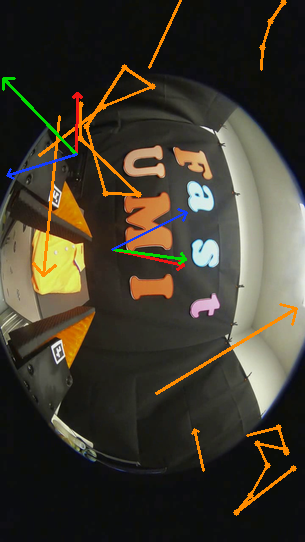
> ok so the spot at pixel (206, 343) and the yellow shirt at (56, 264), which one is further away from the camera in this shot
the spot at pixel (206, 343)
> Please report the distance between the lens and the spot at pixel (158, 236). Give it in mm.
852 mm
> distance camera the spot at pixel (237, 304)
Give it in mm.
1090 mm
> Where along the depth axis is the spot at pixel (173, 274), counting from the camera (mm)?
912 mm
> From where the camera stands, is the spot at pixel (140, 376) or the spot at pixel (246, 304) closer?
the spot at pixel (140, 376)
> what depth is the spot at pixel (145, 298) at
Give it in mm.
943 mm
